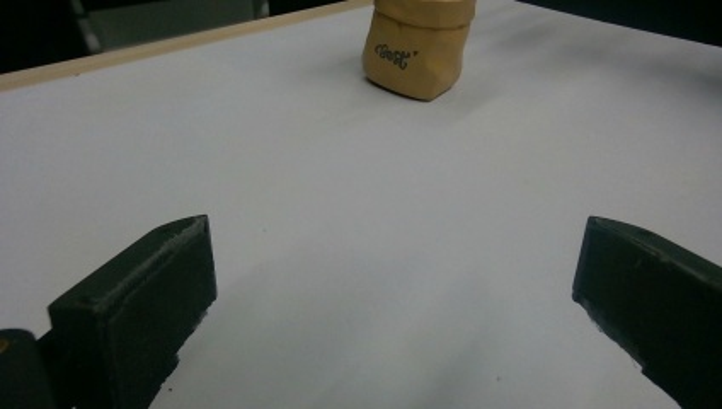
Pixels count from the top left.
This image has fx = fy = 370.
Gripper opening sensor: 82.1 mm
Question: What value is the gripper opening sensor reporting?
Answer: The gripper opening sensor reads 82.1 mm.

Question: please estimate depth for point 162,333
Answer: I'd say 6.8 centimeters.

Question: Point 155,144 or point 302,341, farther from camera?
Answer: I'd go with point 155,144.

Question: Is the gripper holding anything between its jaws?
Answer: No, it's empty.

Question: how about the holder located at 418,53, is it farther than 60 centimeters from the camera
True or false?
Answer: False

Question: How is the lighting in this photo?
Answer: The lighting is fairly dim, with soft shadows on the white surface.

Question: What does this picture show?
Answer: Two dark gripper jaws are open over a white tabletop, with a tan, bag-shaped container with dark lettering standing near the far edge.

